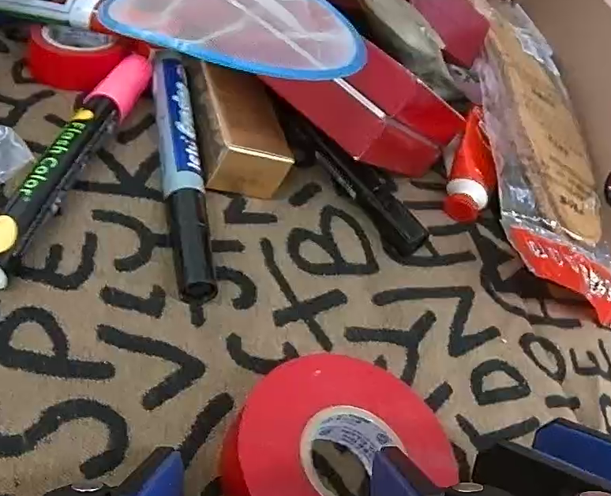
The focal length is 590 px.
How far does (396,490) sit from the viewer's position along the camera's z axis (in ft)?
0.39

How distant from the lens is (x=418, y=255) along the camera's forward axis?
273 mm

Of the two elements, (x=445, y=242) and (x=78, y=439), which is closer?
(x=78, y=439)

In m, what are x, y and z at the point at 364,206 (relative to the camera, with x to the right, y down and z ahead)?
(0.028, -0.019, 0.277)

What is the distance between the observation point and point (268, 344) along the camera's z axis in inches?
8.03

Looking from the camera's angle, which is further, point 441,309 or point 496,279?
point 496,279

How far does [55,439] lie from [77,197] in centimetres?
9.9

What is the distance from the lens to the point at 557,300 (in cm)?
29.5

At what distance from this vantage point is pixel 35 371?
0.16 metres

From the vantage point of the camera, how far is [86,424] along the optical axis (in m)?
0.16

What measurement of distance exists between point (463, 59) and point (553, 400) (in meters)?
0.19

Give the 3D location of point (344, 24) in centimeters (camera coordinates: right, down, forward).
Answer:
(1.6, -8.9, 22.3)

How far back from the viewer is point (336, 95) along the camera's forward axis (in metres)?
0.23

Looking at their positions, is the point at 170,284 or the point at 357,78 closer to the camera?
the point at 170,284

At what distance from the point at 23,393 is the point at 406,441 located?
11.5 cm

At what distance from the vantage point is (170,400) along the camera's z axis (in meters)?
0.17

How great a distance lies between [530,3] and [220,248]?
1.215 feet

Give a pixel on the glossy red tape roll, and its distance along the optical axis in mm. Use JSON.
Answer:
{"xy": [335, 463], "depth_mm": 174}
